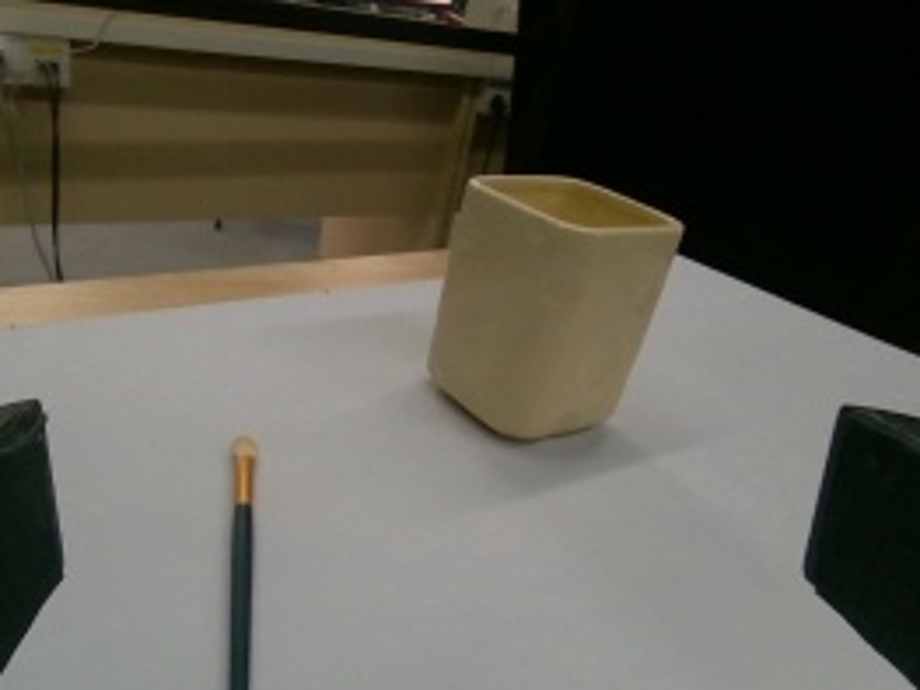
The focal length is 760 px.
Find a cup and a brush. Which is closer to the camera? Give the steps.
Cup: pixel (550, 306), depth ≈ 33.3 cm
Brush: pixel (239, 607), depth ≈ 25.3 cm
Compare the depths: 25.3 < 33.3
Closer to the camera: brush
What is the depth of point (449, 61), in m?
1.810
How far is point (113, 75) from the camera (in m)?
1.491
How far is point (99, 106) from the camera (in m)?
1.508
